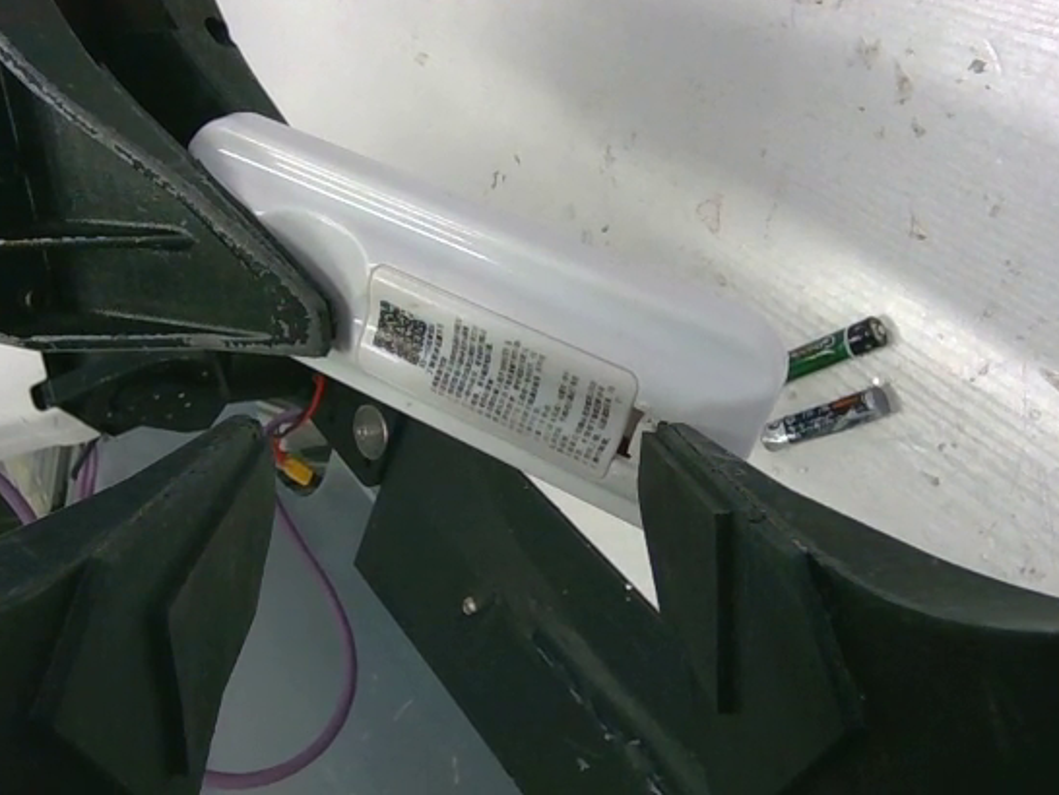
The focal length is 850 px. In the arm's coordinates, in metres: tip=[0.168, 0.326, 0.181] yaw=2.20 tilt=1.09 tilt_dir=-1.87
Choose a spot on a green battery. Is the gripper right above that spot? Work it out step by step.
Green battery: pixel (852, 340)
Spot straight below the gripper: (518, 420)
Offset right in the image ≈ -0.005 m (measured in the arm's xy plane; from this camera angle, the point appears right of the landing spot)
Offset up in the image ≈ 0.005 m
Image right, in the arm's axes = (cos(yaw), sin(yaw)) = (cos(2.20), sin(2.20)) = (-0.589, 0.808)
Image up, in the arm's axes = (-sin(yaw), cos(yaw)) = (-0.808, -0.589)
Move = offset right * image right + offset up * image up = -0.005 * (-0.589, 0.808) + 0.005 * (-0.808, -0.589) = (-0.001, -0.007) m
Target = tip + move = (0.168, 0.326) + (-0.001, -0.007) = (0.167, 0.319) m
Distance to move = sqrt((-0.001)^2 + (-0.007)^2) = 0.007 m
Lined up (within 0.02 m)? 0.007 < 0.02, so yes
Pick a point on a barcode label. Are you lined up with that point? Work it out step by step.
Barcode label: pixel (447, 349)
Spot straight below the gripper: (518, 420)
Offset right in the image ≈ -0.011 m
Offset up in the image ≈ 0.013 m
Image right, in the arm's axes = (cos(yaw), sin(yaw)) = (cos(2.20), sin(2.20)) = (-0.589, 0.808)
Image up, in the arm's axes = (-sin(yaw), cos(yaw)) = (-0.808, -0.589)
Move = offset right * image right + offset up * image up = -0.011 * (-0.589, 0.808) + 0.013 * (-0.808, -0.589) = (-0.004, -0.017) m
Target = tip + move = (0.168, 0.326) + (-0.004, -0.017) = (0.164, 0.309) m
Distance to move = sqrt((-0.004)^2 + (-0.017)^2) = 0.017 m
Lined up (within 0.02 m)? 0.017 < 0.02, so yes
